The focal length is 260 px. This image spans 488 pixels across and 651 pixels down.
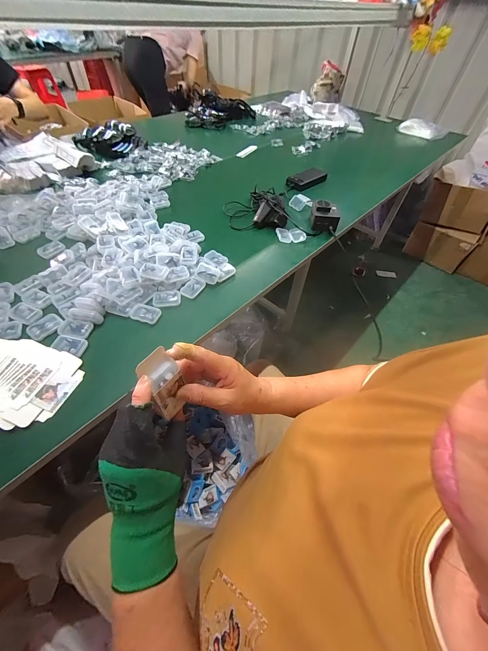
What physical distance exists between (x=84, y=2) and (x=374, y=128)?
1346 millimetres

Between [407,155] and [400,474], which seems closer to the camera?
[400,474]

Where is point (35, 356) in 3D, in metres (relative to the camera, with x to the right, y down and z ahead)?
(-0.343, 0.051, 0.427)

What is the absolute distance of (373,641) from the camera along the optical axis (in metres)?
0.128

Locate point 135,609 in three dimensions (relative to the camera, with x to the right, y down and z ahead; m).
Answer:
(-0.098, 0.259, 0.236)

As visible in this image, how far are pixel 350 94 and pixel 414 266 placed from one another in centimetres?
109.7

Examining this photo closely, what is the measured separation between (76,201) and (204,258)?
0.403 metres

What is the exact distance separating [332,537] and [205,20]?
0.962 m

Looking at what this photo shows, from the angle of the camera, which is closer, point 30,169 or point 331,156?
point 30,169

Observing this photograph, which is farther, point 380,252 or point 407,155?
point 380,252

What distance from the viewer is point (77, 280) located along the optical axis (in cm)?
53.9

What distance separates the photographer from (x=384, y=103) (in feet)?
4.916

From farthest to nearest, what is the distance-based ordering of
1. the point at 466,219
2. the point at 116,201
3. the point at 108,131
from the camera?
the point at 466,219 > the point at 108,131 > the point at 116,201

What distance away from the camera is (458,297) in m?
1.618

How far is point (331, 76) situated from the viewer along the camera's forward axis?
54.44 inches

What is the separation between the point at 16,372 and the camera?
0.406m

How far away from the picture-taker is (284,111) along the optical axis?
134.3cm

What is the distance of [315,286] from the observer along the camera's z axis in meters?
1.567

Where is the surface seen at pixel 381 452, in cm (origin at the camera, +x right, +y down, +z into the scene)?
(10.5, 9.8, 19.9)

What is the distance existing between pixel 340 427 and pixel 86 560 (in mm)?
535

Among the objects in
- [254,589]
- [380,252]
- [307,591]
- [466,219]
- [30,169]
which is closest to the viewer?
[307,591]

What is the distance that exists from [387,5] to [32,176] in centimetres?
144.0

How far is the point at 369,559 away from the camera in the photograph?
0.152 m
